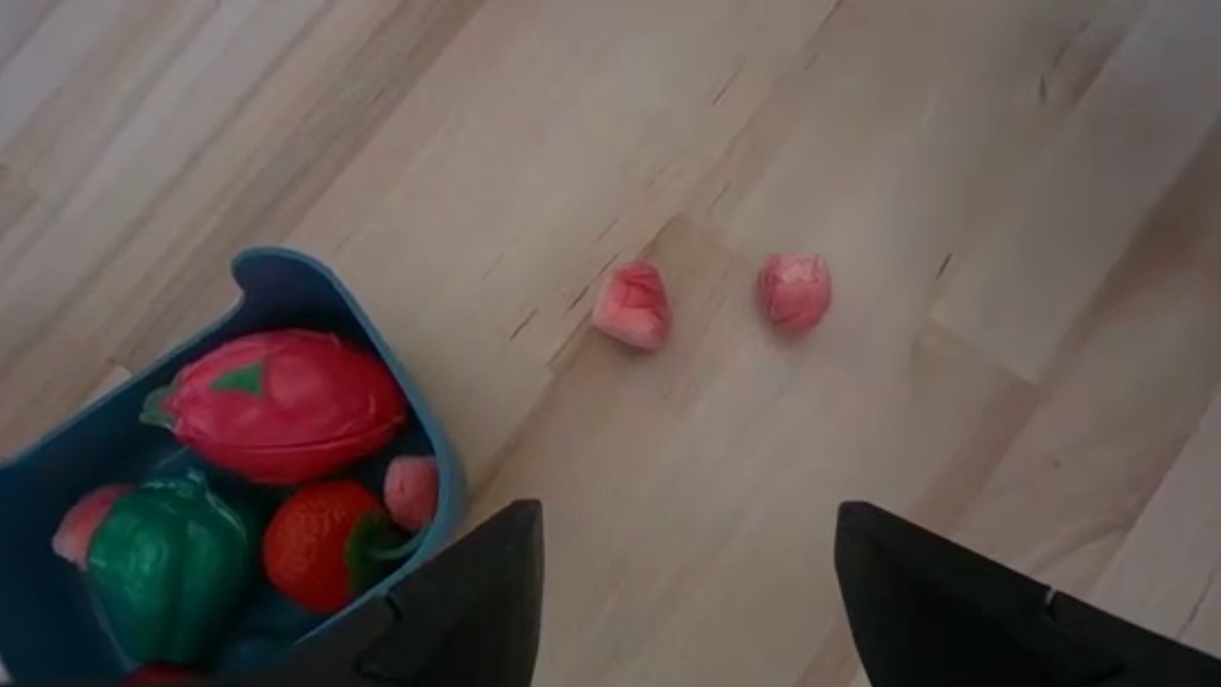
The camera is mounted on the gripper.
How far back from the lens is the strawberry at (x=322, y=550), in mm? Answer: around 217 millimeters
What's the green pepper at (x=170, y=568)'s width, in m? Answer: around 0.05 meters
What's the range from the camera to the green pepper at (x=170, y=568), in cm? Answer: around 21 centimeters
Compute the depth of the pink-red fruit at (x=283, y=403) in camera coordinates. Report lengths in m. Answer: around 0.21 meters
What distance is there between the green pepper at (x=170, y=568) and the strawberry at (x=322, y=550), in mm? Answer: around 44 millimeters
